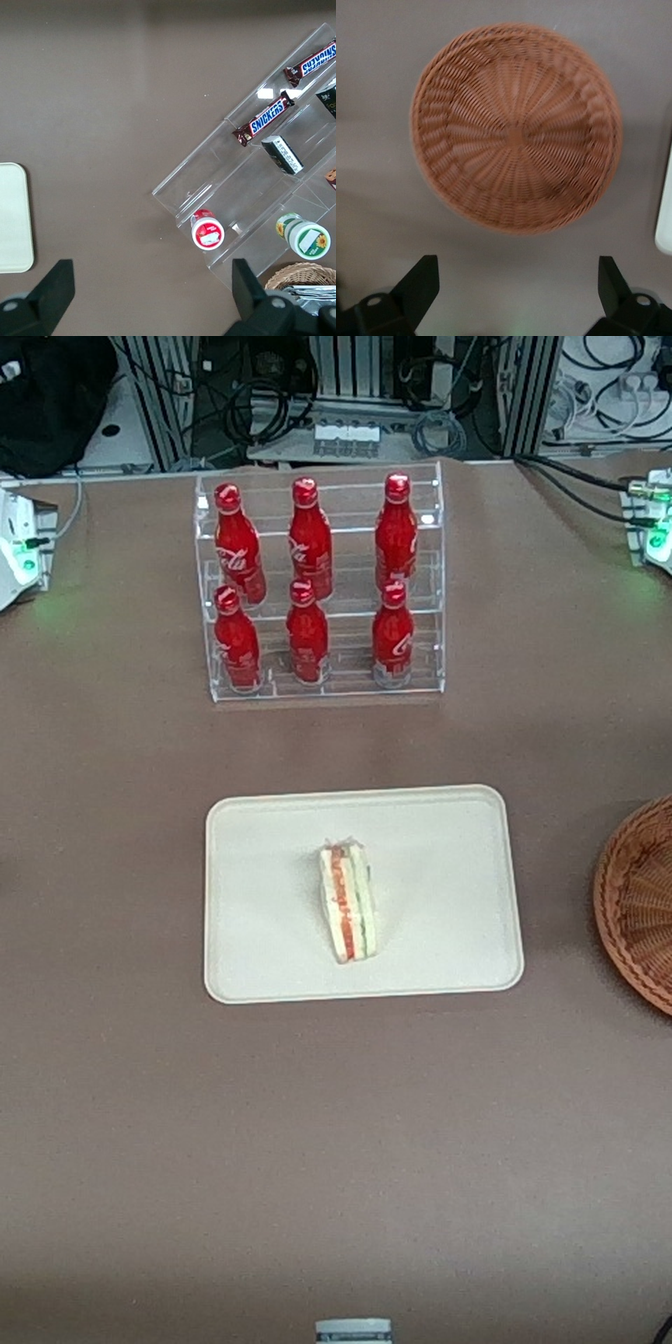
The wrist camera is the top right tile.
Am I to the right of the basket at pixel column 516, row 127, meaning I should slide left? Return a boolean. true
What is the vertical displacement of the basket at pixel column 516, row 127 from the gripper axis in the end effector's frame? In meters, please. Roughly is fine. up by 0.08 m
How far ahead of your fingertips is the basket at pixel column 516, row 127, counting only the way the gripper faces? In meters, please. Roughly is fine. 0.26 m
